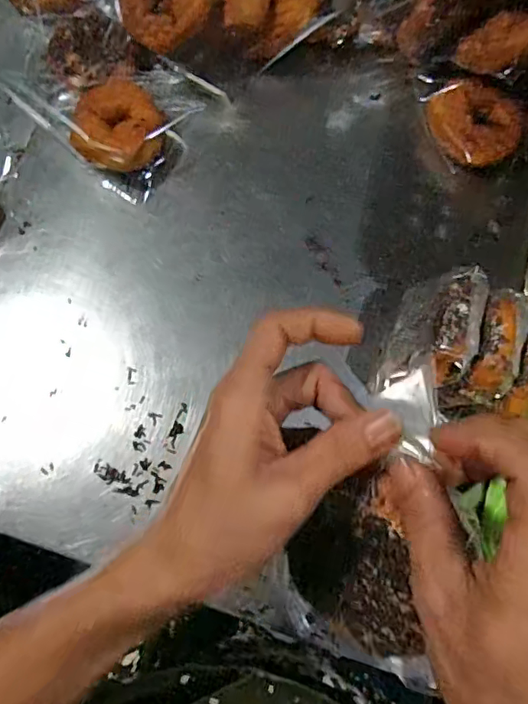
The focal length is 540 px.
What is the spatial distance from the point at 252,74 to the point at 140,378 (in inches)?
13.25

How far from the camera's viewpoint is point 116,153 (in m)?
0.51

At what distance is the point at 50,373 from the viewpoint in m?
0.48

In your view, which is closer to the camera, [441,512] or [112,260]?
[441,512]

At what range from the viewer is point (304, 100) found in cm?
57.3

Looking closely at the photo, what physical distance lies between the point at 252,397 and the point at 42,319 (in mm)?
341

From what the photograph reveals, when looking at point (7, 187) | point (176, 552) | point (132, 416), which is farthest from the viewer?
point (7, 187)

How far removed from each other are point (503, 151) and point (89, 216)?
413 millimetres

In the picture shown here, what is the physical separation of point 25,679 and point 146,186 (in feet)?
1.36

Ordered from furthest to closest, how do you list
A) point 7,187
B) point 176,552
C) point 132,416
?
point 7,187, point 132,416, point 176,552

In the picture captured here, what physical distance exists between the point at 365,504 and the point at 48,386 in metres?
0.33

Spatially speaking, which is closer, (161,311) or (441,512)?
(441,512)

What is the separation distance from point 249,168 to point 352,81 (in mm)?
147

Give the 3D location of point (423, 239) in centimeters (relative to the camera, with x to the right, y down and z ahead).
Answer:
(15.9, -11.3, 53.9)

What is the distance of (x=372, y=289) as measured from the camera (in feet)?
1.68

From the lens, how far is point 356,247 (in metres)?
0.53

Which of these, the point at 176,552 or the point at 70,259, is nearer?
the point at 176,552

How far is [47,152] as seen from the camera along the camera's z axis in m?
0.54

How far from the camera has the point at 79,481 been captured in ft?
1.52

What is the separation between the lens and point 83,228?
0.52 m

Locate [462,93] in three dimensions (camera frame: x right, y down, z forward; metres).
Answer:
(0.201, -0.261, 0.539)

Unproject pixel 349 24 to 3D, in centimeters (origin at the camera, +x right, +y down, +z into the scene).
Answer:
(8.7, -33.5, 54.1)

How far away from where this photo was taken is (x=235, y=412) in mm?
220
